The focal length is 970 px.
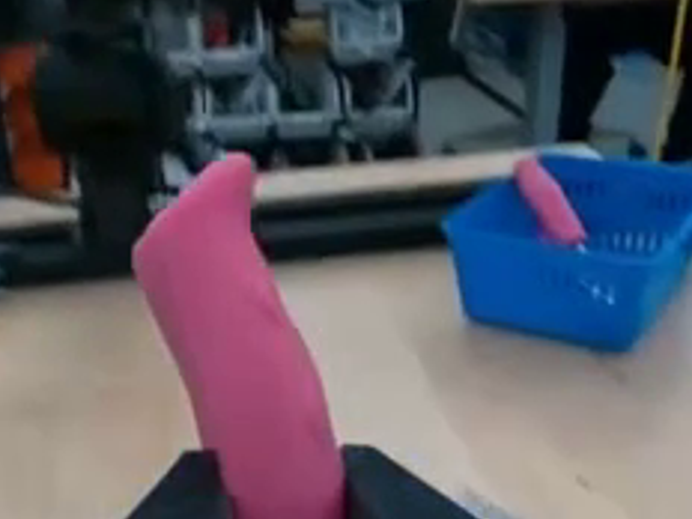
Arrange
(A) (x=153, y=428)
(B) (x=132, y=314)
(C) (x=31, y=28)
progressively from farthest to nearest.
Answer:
(B) (x=132, y=314) > (A) (x=153, y=428) > (C) (x=31, y=28)

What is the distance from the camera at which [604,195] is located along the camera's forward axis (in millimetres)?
644

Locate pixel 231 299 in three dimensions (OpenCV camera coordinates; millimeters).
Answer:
(-12, 4, 102)

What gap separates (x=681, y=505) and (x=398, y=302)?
22.7cm

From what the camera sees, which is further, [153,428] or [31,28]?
[153,428]

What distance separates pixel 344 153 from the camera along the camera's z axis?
2.431 meters

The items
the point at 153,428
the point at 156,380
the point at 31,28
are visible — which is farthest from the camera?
the point at 156,380

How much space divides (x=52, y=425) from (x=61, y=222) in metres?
0.240

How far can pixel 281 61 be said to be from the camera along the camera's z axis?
235.0 centimetres

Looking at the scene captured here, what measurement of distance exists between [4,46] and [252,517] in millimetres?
320

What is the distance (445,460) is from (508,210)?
206mm

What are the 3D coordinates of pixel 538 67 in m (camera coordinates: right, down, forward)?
(0.479, -0.493, 2.645)

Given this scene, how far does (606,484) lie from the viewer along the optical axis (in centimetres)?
43.9

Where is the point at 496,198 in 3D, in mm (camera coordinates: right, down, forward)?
(87, -36, 605)

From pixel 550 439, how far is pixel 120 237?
0.994 ft

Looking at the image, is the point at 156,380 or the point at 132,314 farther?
the point at 132,314

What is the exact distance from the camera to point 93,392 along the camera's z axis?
1.676ft

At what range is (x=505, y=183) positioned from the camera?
0.610 m

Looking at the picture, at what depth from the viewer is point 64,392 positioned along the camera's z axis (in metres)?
0.511

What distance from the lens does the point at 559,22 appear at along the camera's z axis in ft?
8.459

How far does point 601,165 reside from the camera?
0.644 m

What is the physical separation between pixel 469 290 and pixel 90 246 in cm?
24.5
